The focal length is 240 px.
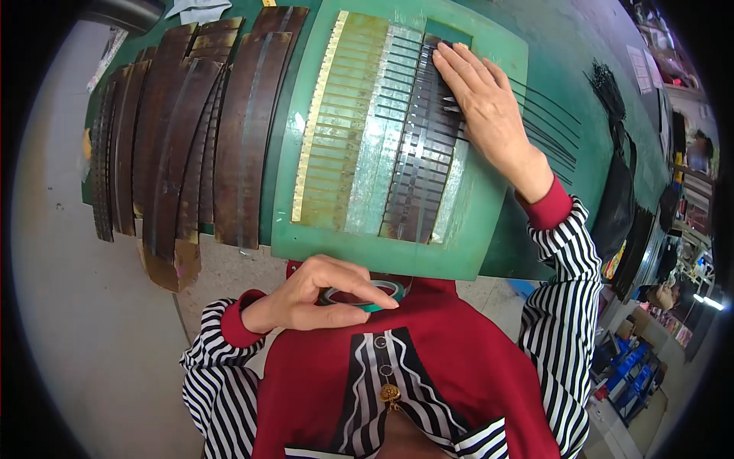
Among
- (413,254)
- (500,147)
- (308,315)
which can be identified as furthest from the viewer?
(413,254)

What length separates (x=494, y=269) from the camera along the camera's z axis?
0.34 m

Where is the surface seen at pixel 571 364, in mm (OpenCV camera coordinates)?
(217, 145, 153)

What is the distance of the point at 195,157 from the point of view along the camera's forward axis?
207 millimetres

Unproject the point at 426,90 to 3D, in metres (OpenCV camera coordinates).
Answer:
(0.063, -0.164, 0.233)

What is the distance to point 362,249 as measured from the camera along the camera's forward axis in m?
0.29

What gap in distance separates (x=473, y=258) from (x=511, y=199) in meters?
0.10

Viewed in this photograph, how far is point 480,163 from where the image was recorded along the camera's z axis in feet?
0.90

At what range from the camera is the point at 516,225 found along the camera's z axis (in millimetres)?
312

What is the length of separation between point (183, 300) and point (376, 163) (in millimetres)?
1449

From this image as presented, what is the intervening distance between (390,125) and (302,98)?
104 millimetres

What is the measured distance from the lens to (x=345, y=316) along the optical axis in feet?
0.58

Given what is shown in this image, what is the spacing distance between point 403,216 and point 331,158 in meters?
0.11

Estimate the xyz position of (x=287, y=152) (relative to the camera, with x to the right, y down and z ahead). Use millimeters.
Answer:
(-93, -88, 239)

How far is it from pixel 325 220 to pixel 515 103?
261 mm

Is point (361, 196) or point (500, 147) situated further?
point (361, 196)

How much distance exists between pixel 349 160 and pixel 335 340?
18.6 centimetres

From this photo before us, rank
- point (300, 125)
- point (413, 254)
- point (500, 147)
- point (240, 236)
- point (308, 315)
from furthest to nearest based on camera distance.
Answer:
point (413, 254)
point (240, 236)
point (300, 125)
point (500, 147)
point (308, 315)

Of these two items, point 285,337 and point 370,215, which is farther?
point 370,215

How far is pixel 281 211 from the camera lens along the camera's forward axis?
0.846 ft

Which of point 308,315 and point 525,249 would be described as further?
point 525,249

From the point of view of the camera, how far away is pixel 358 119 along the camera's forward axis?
0.23 meters

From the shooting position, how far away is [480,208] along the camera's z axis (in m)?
0.30
